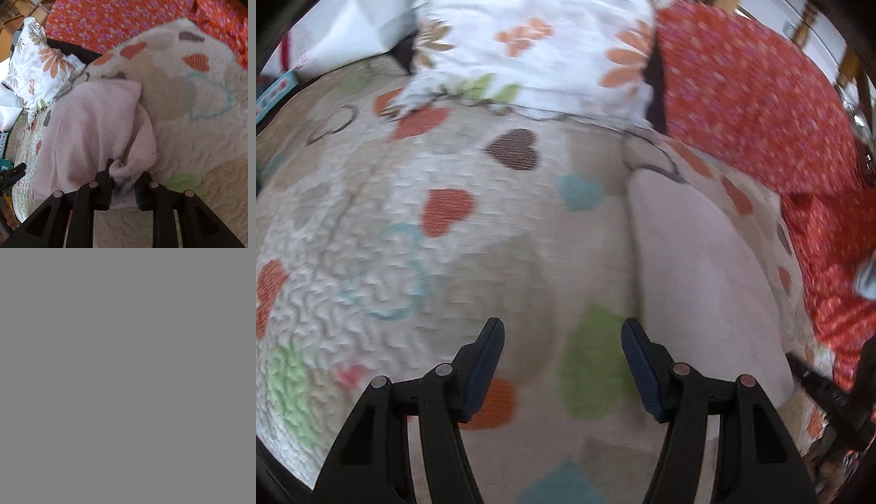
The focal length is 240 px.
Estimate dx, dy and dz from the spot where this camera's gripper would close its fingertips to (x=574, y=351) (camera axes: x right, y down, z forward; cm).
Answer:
(0.8, 3.3, 3.7)

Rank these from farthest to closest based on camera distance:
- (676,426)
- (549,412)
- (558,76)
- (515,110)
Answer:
(515,110) > (558,76) > (549,412) > (676,426)

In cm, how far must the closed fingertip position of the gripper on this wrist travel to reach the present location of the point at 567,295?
5.7

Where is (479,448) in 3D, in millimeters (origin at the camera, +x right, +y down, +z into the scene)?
(-57, 128, 116)

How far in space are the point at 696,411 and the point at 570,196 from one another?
0.223 meters

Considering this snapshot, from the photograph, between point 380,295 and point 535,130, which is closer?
point 380,295

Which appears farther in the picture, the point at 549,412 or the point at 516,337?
the point at 516,337

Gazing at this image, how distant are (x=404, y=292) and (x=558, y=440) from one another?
0.533 ft

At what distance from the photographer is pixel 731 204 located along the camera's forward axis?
32.4cm

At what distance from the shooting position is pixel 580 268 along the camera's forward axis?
0.199m

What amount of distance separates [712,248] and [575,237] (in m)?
0.139

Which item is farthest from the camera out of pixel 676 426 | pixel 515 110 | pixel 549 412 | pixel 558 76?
pixel 515 110

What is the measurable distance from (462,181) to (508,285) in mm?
129

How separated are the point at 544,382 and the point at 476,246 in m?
0.123

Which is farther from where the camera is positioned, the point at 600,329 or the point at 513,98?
the point at 513,98

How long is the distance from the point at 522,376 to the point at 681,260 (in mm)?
161

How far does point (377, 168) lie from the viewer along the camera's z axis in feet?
0.673

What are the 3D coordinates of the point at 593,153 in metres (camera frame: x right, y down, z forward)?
(0.039, -0.138, 0.289)

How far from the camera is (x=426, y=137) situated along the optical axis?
0.242 metres

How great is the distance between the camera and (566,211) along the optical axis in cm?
23.0

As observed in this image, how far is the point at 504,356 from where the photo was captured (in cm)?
15.6

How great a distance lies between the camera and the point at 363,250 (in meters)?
0.164

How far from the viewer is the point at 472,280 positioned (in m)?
0.180

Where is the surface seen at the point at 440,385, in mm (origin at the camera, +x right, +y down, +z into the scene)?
(-40, 41, 63)

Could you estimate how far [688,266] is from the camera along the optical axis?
0.189 meters

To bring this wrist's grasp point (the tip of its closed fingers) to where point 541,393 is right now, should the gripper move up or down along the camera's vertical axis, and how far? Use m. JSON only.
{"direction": "down", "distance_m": 0.059}

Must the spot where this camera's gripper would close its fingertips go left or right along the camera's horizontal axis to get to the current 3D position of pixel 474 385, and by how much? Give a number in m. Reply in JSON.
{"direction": "left", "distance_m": 0.030}
